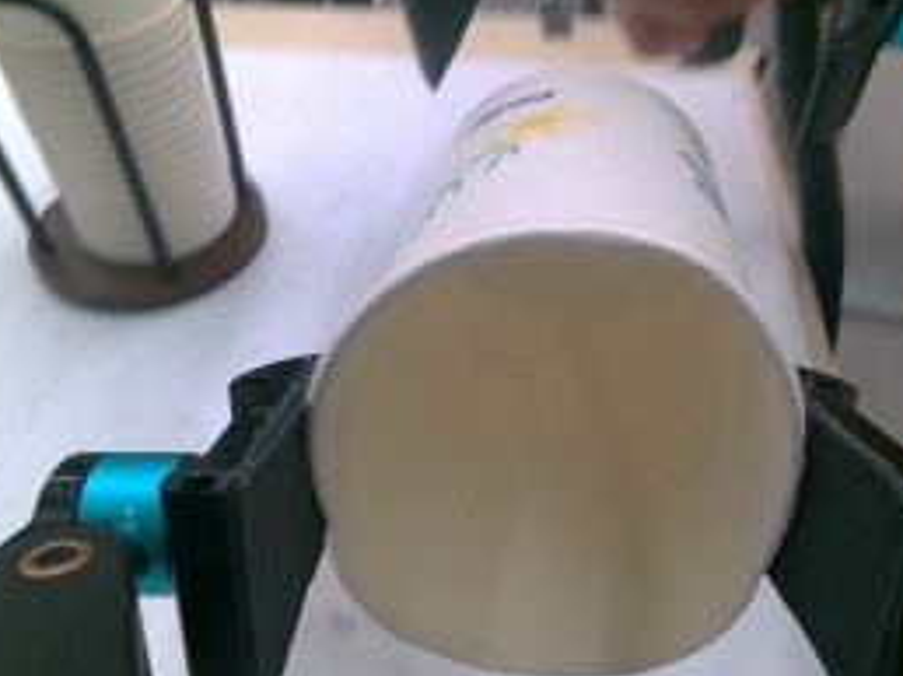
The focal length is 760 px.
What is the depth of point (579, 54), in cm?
48.9
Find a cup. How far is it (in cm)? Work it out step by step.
Position in the image: (561, 418)
Edge pixels: (386, 280), (786, 518)
Apparent size = √((786 - 386)² + (518 - 280)²) = 465 px
True size ≈ 5.0 cm
Distance from the camera = focal length × true size / apparent size = 760 × 5.0 / 465 = 8.2 cm
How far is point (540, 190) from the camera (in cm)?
8.2
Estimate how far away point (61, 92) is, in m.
0.273
